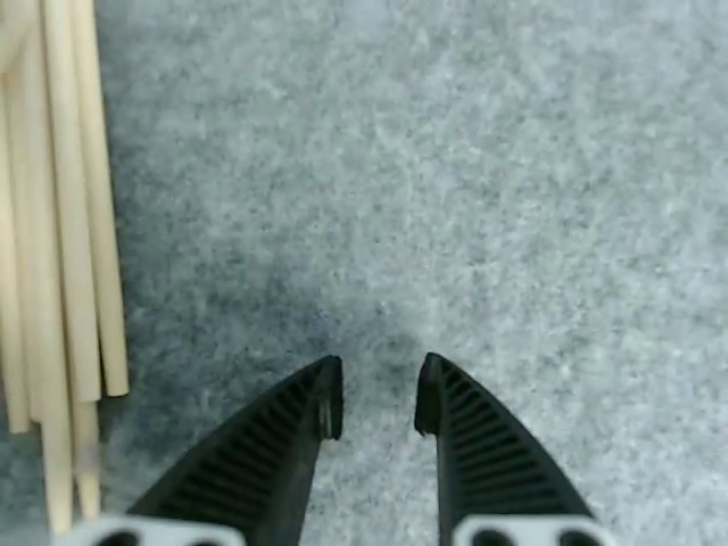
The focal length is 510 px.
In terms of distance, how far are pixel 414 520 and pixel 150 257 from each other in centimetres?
9.5

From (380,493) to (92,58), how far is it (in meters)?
0.13

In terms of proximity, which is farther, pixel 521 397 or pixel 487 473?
pixel 521 397

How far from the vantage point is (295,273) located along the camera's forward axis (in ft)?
0.43

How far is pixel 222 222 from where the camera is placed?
130 mm

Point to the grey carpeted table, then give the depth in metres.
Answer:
(511, 172), 0.135 metres

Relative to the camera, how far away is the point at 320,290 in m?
0.13

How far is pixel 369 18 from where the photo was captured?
13.2cm

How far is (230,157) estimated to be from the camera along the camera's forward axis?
130mm

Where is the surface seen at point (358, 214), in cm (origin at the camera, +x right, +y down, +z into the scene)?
(-0.5, -1.5, 13.2)

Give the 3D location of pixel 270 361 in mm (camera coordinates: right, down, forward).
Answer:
(-27, 22, 130)

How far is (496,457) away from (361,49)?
10.2 cm

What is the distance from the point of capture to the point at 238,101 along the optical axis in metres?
0.13

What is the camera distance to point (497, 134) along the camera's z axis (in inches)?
5.31

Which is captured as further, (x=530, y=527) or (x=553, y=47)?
(x=553, y=47)

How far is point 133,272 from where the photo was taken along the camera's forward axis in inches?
5.07

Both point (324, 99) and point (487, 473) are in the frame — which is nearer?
point (487, 473)
